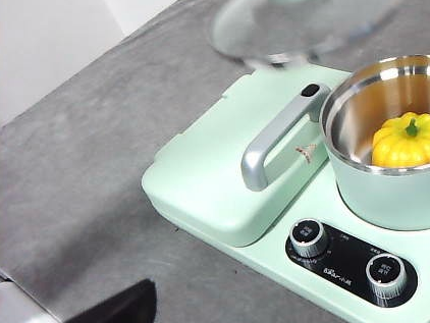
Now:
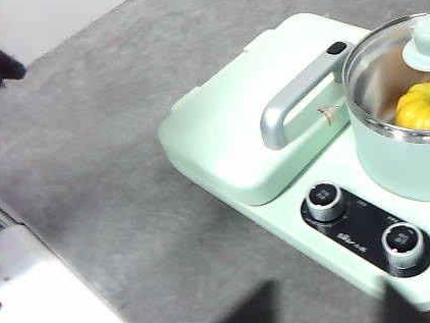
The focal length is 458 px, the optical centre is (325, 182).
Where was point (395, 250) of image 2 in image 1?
[379, 281]
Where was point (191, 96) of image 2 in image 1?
[173, 143]
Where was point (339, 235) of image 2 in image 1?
[325, 270]
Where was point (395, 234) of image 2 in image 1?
[378, 266]
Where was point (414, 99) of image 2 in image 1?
[388, 133]
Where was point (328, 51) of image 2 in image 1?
[303, 93]
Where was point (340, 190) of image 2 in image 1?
[323, 225]
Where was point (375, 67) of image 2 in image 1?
[348, 107]
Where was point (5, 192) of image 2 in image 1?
out of view
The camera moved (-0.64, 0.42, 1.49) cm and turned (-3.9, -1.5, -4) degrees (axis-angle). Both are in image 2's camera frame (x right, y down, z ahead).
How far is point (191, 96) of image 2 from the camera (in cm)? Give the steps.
In image 1: (173, 143)
Lens distortion: small
With the camera's turn undone = (173, 143) rotated by (3.9, 1.5, 4) degrees = (189, 102)
Disparity in y = 102 - 96 = 6 px, too small to triangulate
Estimated depth ≈ 52.0 cm
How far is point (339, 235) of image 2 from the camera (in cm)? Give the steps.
In image 1: (325, 270)
Lens distortion: small
With the camera's turn undone = (325, 270) rotated by (3.9, 1.5, 4) degrees = (332, 238)
Disparity in x = 332 - 339 = -7 px, too small to triangulate
Estimated depth ≈ 40.6 cm
